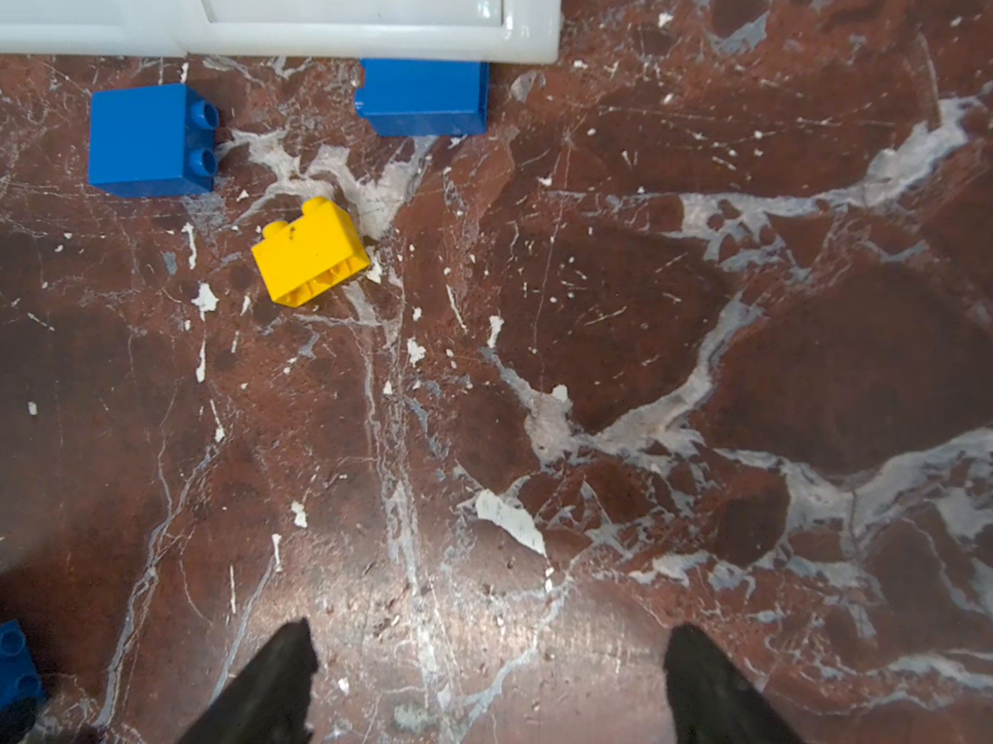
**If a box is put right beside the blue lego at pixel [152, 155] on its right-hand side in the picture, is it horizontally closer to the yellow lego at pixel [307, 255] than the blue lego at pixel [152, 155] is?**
yes

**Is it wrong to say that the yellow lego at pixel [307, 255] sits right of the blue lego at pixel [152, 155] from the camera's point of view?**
no

